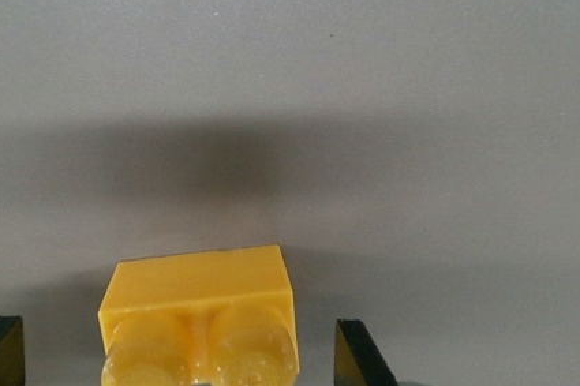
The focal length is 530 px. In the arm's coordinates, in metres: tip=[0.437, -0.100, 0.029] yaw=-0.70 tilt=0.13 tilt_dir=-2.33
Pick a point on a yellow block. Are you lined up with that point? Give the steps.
Yellow block: at (187, 319)
Where the gripper would land: (181, 331)
Offset right in the picture ≈ 0.002 m
Offset up in the picture ≈ 0.002 m
Picture right, in the arm's axes = (cos(yaw), sin(yaw)) = (cos(-0.70), sin(-0.70)) = (0.765, -0.644)
Picture up, in the arm's axes = (-sin(yaw), cos(yaw)) = (0.644, 0.765)
Move = offset right × picture right + offset up × picture up = 0.002 × (0.765, -0.644) + 0.002 × (0.644, 0.765) = (0.003, 0.000) m
New position = tip + move = (0.437, -0.100) + (0.003, 0.000) = (0.440, -0.100) m
Distance to move = √(0.003² + 0.000²) = 0.003 m
Lined up (within 0.02 m)? 0.003 < 0.02, so yes
